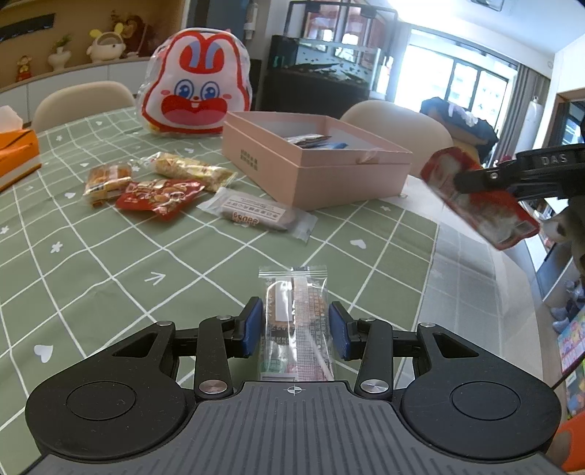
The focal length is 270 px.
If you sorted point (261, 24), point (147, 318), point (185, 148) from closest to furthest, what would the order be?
1. point (147, 318)
2. point (185, 148)
3. point (261, 24)

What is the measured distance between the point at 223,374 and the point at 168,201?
21.2cm

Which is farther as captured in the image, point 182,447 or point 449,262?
point 449,262

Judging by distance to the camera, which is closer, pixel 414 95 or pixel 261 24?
pixel 261 24

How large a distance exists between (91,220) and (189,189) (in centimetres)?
10.8

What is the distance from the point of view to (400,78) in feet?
11.437

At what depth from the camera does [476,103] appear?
3237 mm

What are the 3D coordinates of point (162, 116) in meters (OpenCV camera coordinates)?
(-0.230, -0.222, 0.408)

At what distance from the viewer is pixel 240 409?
2.07 inches

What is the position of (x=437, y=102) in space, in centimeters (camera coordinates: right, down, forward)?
(119.1, -115.0, 182.0)

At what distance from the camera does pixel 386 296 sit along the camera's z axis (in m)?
0.202

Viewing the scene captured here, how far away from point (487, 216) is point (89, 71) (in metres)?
1.445

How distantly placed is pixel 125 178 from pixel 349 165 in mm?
243

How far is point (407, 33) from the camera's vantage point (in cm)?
314.1

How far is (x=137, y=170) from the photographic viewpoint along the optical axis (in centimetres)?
31.3

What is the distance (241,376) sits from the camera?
0.125 metres

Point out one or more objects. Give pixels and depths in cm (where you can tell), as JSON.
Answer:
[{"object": "yellow packet", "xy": [190, 169], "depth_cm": 29.0}, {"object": "clear-wrapped bar", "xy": [294, 322]}, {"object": "pale wrapped bar", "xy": [255, 214], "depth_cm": 24.8}, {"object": "red bag", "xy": [158, 193], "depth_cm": 24.2}, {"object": "pink box", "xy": [314, 160], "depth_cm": 25.7}, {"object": "rabbit-face bag", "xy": [197, 98], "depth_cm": 41.6}]

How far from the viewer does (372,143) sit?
1.303 feet
